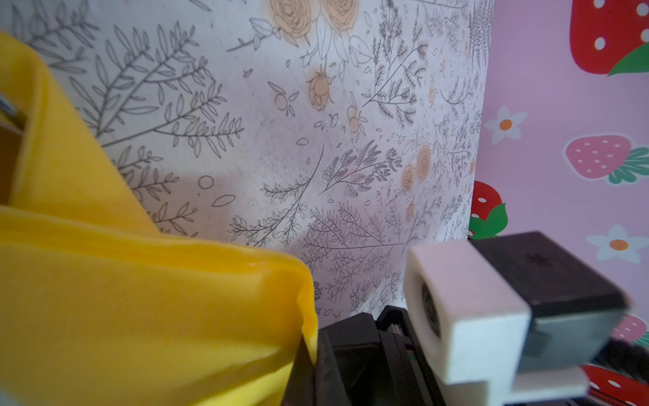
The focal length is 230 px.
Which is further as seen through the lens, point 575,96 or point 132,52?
point 575,96

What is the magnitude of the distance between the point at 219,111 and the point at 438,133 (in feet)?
0.88

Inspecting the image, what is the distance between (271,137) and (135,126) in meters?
0.06

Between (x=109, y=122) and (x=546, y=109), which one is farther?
(x=546, y=109)

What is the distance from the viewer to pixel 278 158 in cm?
12.5

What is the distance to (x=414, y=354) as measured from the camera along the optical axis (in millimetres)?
123

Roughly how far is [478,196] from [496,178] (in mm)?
48

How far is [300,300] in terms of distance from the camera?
86 mm

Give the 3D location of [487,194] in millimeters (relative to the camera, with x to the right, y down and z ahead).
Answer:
(371, -38, 486)

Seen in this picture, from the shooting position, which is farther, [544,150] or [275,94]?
[544,150]

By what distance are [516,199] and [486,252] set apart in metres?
0.52

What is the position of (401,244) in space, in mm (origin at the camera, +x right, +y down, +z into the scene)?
(97, 34, 256)

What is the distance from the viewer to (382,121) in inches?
7.41

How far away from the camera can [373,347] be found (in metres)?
0.12

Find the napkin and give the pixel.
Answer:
(140, 298)

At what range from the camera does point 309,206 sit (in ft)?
0.48

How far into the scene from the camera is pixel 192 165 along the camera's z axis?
0.315ft

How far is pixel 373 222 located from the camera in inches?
8.05
